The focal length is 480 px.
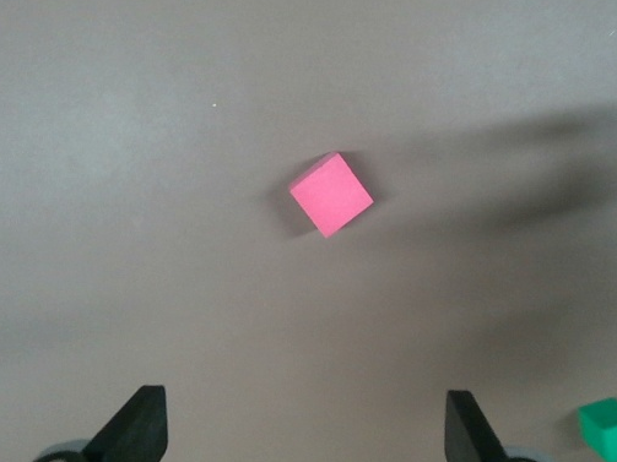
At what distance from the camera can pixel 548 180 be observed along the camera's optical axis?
0.525 metres

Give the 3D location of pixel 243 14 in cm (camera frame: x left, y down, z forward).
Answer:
(6.4, -21.7, 48.0)

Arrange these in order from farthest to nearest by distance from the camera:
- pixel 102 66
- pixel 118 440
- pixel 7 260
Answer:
pixel 7 260
pixel 102 66
pixel 118 440

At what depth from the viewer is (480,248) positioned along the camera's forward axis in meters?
0.538

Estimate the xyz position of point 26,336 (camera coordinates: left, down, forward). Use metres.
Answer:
(0.310, 0.116, 0.537)

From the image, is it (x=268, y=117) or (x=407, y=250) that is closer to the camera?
(x=268, y=117)

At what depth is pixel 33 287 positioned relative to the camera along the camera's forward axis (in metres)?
0.527

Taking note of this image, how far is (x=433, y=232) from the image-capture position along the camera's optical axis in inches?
20.94

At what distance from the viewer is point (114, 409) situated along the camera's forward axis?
0.560m

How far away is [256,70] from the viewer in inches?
19.33

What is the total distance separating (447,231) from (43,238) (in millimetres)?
438

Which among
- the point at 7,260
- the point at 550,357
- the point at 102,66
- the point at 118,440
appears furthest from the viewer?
the point at 550,357

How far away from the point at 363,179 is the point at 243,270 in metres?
0.166

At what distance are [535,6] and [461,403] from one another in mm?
494

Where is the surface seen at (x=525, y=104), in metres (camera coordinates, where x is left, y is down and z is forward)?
(-0.238, -0.138, 0.507)

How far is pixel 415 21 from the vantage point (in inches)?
19.15

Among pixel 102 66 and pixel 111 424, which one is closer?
pixel 111 424

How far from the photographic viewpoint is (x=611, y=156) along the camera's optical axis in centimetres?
52.1

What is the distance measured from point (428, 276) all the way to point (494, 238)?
0.088 meters

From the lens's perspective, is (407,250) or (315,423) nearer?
(407,250)

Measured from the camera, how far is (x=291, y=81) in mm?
494

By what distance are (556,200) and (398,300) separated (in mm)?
216

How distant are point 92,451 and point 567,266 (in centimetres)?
56.0
